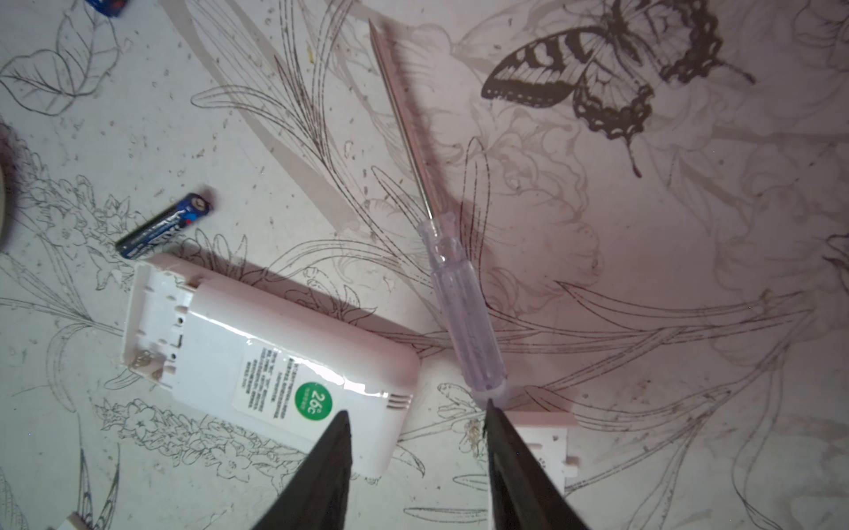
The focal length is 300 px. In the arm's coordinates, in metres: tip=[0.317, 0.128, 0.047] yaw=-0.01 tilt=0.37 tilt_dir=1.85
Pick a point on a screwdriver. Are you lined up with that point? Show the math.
Screwdriver: pixel (463, 312)
Where the gripper would land: (421, 382)
Offset right in the image ≈ 0.018 m
Offset up in the image ≈ 0.026 m
Image right, in the arm's axes = (cos(yaw), sin(yaw)) = (cos(-0.01), sin(-0.01)) = (1.000, -0.010)
Image up, in the arm's axes = (-sin(yaw), cos(yaw)) = (0.010, 1.000)
Move = offset right * image right + offset up * image up = 0.018 * (1.000, -0.010) + 0.026 * (0.010, 1.000) = (0.018, 0.026) m
Goal = tip + move = (0.317, 0.128) + (0.018, 0.026) = (0.335, 0.154) m
Length of the move = sqrt(0.018^2 + 0.026^2) = 0.032 m
Lined up (within 0.02 m)? 0.032 >= 0.02, so no
